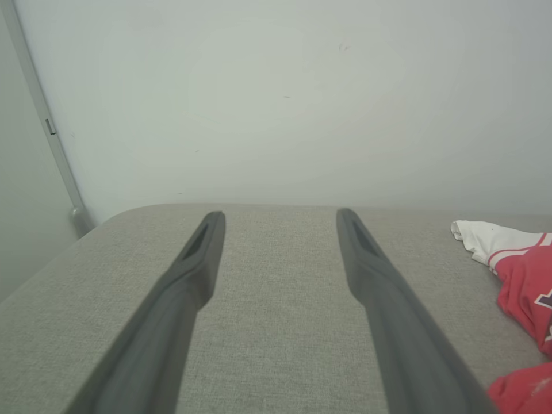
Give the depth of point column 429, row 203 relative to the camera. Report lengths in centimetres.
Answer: approximately 62.6 cm
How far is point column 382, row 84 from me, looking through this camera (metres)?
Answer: approximately 0.530 m
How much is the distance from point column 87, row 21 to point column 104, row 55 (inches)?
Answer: approximately 2.6 in
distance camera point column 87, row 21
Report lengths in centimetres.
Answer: approximately 55.2 cm
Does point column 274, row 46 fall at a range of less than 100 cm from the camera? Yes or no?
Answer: yes
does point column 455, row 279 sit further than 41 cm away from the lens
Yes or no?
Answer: no
